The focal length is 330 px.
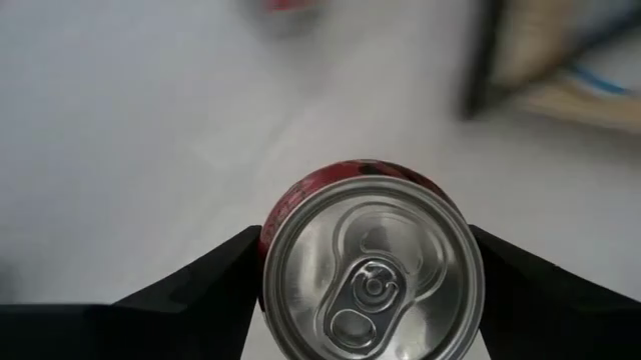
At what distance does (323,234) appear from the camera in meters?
0.078

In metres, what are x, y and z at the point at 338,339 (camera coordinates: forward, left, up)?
(0.076, -0.003, -0.037)

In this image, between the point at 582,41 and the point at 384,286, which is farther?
the point at 582,41

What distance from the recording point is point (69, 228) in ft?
0.689

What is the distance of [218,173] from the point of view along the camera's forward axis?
0.204m

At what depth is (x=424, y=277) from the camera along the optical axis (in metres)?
0.077

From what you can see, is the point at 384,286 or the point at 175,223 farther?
the point at 175,223

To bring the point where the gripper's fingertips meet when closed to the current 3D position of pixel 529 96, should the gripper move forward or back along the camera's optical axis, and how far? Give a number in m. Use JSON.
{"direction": "forward", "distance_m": 0.040}

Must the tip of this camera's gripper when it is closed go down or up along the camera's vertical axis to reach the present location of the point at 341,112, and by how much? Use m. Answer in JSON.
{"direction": "up", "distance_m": 0.062}

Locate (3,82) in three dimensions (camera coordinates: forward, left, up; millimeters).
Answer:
(211, 210, 66)

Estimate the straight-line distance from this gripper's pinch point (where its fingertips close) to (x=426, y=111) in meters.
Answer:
0.118

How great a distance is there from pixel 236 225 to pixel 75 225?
4.25 inches

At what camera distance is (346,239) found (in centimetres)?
7.8

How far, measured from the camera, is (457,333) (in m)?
0.075

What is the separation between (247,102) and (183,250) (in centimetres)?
10.2

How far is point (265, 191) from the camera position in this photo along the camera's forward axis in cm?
20.2

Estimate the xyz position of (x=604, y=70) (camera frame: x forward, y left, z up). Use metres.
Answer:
(0.145, -0.127, 0.051)

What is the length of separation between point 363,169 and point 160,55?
184 mm

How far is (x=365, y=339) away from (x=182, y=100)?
185 mm

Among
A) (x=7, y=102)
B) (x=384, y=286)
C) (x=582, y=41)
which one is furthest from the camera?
(x=7, y=102)

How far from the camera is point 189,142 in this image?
0.671ft

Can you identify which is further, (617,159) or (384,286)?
(617,159)

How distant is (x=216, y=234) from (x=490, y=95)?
17.4cm

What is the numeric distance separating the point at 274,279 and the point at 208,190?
0.465 feet

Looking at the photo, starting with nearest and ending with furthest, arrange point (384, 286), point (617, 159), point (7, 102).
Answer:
point (384, 286), point (617, 159), point (7, 102)

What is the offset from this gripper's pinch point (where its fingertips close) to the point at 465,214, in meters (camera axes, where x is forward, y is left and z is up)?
(0.085, -0.075, 0.000)

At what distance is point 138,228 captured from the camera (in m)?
0.207
